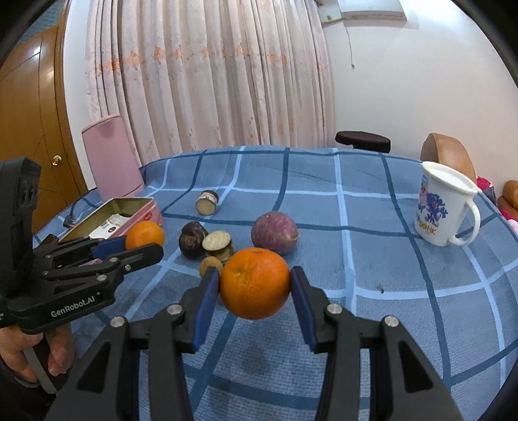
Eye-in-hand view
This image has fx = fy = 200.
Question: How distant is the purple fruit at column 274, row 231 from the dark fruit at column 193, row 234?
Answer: 3.8 inches

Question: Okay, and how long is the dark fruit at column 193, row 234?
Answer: 1.8 inches

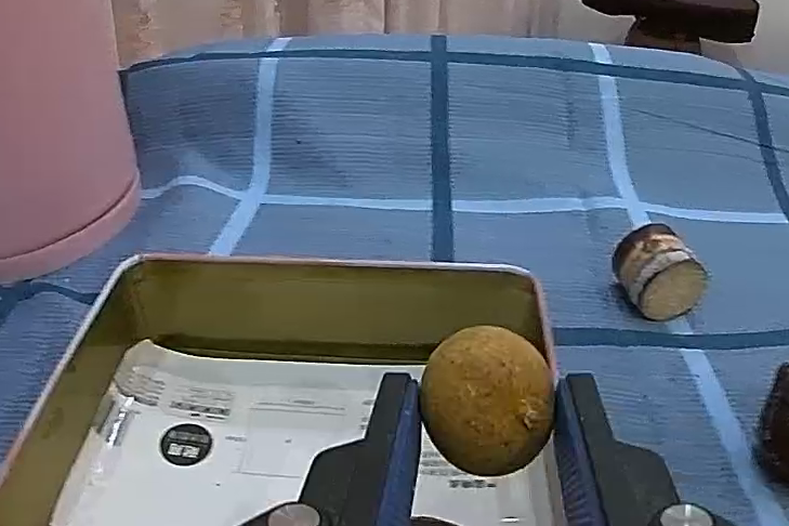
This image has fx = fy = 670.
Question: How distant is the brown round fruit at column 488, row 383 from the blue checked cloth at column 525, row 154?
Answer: 10.9 inches

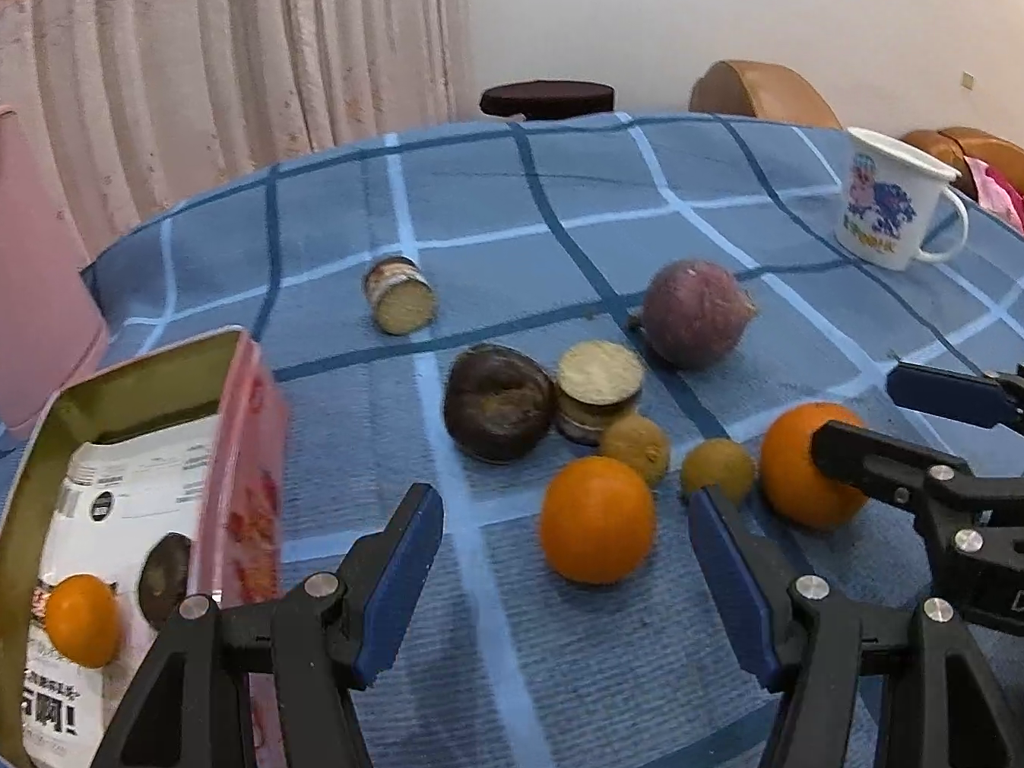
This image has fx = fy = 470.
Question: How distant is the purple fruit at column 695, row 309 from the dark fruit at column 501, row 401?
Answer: 3.5 inches

